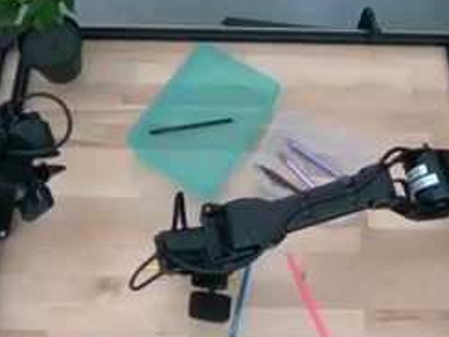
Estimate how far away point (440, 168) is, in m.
0.742
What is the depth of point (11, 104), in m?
0.877
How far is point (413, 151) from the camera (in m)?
0.753
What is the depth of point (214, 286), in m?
0.911
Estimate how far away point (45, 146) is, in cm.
81.2
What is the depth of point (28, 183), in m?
0.848
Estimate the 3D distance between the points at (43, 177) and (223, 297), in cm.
32.6
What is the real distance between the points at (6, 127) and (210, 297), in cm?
40.0
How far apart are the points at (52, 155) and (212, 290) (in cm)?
32.9
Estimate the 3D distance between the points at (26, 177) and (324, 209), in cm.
43.0
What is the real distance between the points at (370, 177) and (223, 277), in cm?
32.8
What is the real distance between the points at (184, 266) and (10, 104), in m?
0.356
